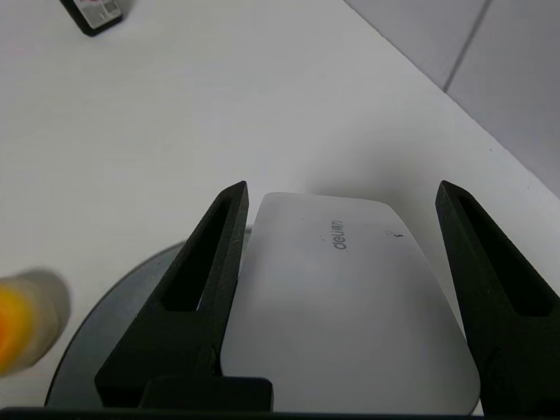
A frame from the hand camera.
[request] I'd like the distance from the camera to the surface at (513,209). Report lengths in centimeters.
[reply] Roughly 30.4 cm.
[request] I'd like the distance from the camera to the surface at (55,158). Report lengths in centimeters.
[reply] Roughly 33.3 cm.
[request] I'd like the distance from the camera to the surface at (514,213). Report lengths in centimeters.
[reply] Roughly 30.3 cm.
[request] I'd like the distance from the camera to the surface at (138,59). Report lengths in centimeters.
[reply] Roughly 37.7 cm.
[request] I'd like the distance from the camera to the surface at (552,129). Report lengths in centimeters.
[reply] Roughly 26.8 cm.
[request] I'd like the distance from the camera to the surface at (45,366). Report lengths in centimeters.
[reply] Roughly 26.6 cm.
